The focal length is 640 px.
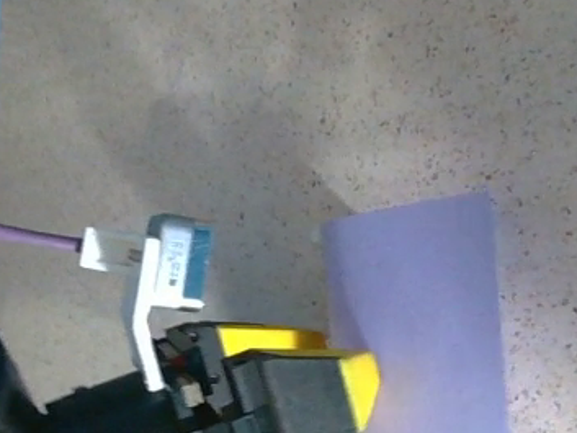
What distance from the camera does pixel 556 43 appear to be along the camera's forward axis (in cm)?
32.0

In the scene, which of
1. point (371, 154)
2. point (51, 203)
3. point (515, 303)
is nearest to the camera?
point (515, 303)

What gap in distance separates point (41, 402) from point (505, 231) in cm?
45.0

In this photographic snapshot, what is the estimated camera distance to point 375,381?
296 mm

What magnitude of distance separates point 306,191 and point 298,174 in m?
0.01

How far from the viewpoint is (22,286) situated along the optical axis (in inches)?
24.20

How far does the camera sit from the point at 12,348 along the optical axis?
0.62m

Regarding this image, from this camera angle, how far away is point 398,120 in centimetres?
37.0

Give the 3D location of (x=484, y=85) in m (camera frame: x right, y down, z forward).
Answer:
(0.100, -0.066, 0.341)

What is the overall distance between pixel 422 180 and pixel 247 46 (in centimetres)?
17.1

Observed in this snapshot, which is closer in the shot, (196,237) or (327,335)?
(196,237)

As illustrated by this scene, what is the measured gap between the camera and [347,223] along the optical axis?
0.34m

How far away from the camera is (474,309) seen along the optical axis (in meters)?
0.29

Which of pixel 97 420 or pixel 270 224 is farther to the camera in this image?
pixel 270 224

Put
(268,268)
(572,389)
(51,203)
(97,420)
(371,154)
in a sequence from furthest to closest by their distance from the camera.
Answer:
(51,203) > (268,268) > (371,154) > (572,389) > (97,420)

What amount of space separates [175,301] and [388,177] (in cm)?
15.2

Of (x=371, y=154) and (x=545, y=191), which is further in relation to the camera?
(x=371, y=154)

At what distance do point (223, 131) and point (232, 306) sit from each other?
0.12 metres

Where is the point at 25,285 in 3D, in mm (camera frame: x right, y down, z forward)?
(-261, 68, 613)

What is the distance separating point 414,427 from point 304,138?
0.19 m

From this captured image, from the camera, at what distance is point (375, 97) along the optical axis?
1.251 ft

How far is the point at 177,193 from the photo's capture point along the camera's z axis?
48.1 centimetres

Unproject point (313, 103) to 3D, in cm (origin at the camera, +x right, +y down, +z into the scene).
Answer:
(1.5, -7.0, 41.0)
